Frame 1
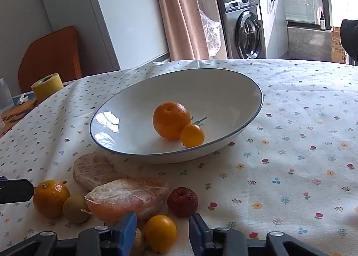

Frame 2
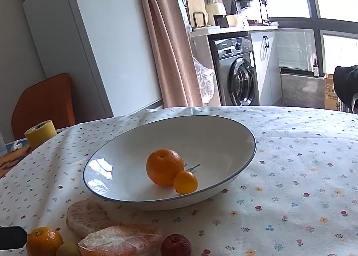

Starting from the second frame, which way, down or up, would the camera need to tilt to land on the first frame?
down
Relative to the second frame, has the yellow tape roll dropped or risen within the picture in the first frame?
risen
